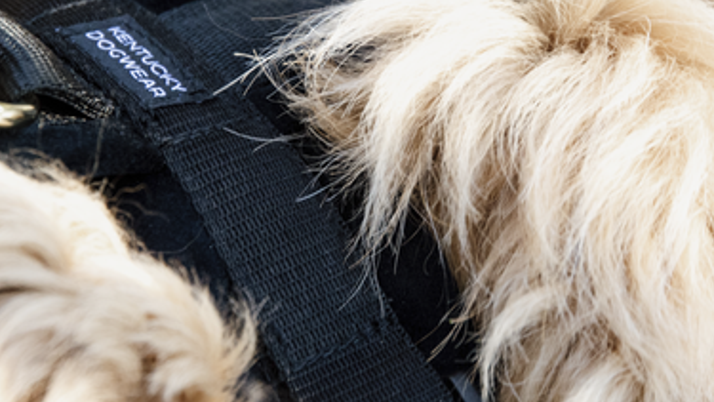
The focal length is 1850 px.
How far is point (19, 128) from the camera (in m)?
0.312
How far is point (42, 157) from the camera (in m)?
0.309
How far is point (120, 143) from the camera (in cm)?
31.3
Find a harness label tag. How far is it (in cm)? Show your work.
Pixel: (136, 61)
Endpoints: (58, 27), (200, 100)
Size in pixels = sqrt((200 - 58)^2 + (100 - 27)^2) = 160 px
Actual size: about 2.8 cm
Depth = focal length * actual size / size in pixels = 1850 * 2.8 / 160 = 32.4 cm
